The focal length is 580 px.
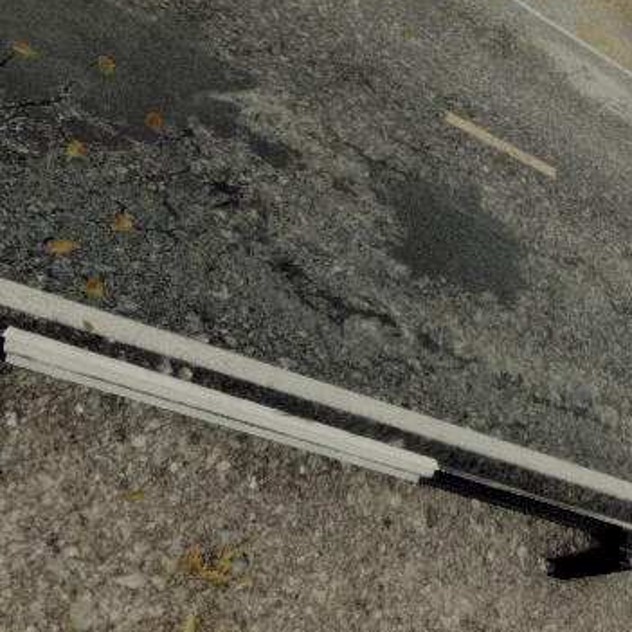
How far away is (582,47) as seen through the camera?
889 centimetres

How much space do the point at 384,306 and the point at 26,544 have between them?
3012 millimetres

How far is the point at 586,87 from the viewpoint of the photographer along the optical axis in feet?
26.8

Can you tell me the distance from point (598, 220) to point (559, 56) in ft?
10.2

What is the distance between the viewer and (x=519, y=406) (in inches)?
194

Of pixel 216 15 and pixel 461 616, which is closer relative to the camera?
pixel 461 616

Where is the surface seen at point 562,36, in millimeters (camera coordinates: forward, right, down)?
(8770, 3798, -4233)

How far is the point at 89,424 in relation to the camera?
12.4 ft

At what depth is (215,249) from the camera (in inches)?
178

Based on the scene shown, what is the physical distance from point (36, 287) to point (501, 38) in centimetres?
679

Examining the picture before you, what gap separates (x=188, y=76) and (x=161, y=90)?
32 cm

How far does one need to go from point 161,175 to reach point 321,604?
334 centimetres

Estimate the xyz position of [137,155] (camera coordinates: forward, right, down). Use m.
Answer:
(4.65, -1.32, -1.20)

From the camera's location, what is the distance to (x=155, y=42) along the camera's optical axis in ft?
17.2

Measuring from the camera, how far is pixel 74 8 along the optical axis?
507 cm

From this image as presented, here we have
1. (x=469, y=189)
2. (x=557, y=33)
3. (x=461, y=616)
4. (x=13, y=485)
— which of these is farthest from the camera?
(x=557, y=33)

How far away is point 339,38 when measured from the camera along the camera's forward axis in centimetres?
628

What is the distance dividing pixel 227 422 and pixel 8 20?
3578mm

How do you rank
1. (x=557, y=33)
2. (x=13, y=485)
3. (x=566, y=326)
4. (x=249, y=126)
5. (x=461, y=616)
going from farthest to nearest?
(x=557, y=33) > (x=566, y=326) > (x=249, y=126) > (x=461, y=616) > (x=13, y=485)

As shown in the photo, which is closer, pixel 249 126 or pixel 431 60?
pixel 249 126

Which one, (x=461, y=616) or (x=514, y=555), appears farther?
(x=514, y=555)

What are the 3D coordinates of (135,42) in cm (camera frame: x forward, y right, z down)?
(515, -146, -225)

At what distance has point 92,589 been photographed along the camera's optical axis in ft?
11.0
